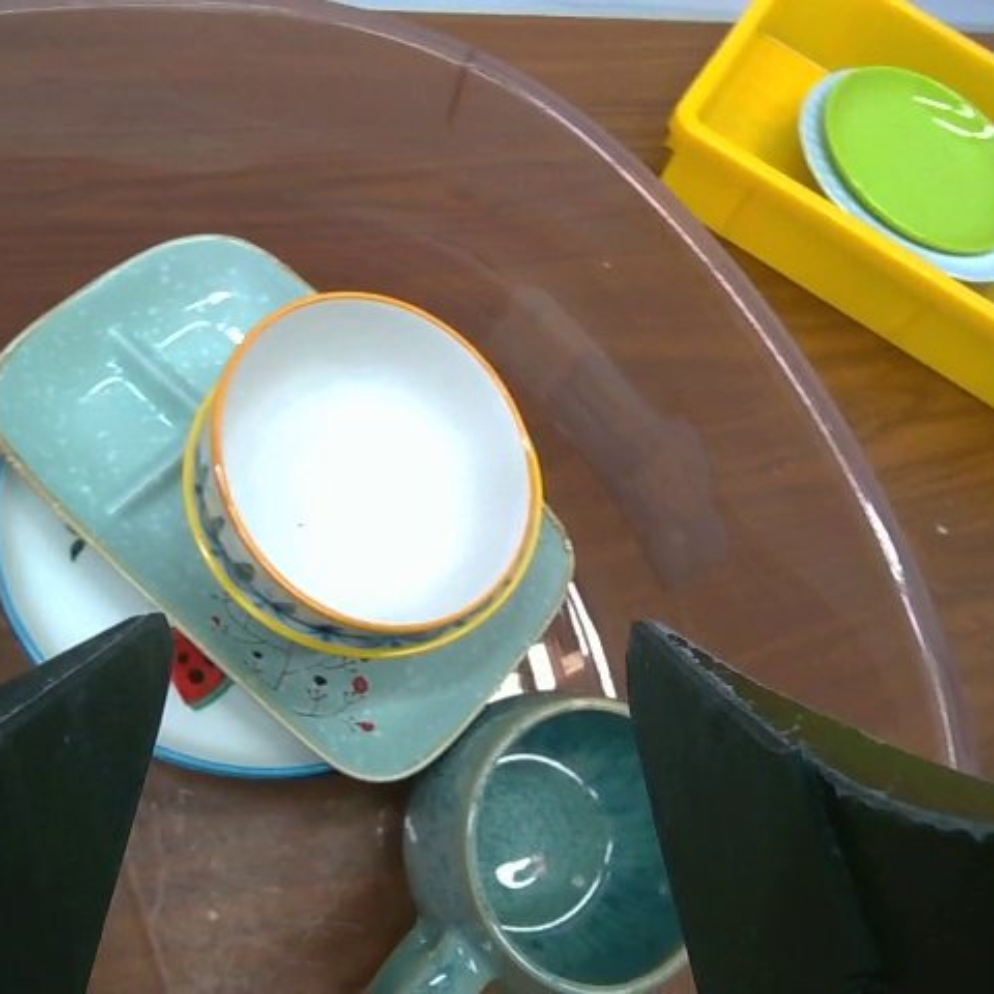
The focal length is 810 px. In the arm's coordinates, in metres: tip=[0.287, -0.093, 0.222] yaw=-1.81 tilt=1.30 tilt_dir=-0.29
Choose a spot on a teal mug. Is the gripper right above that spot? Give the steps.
Teal mug: at (539, 885)
Where the gripper would land: (332, 753)
Error right in the picture ≈ 0.089 m
Error up in the picture ≈ -0.040 m
Picture right, in the arm's axes = (cos(yaw), sin(yaw)) = (cos(-1.81), sin(-1.81)) = (-0.237, -0.972)
Picture up, in the arm's axes = (-sin(yaw), cos(yaw)) = (0.972, -0.237)
Move = error right * picture right + error up * picture up = 0.089 * (-0.237, -0.972) + (-0.040) * (0.972, -0.237) = (-0.060, -0.077) m
Target = tip + move = (0.287, -0.093) + (-0.060, -0.077) = (0.227, -0.170) m
Length of the move = sqrt((-0.060)^2 + (-0.077)^2) = 0.098 m
Lined up (within 0.02 m)? 0.098 >= 0.02, so no
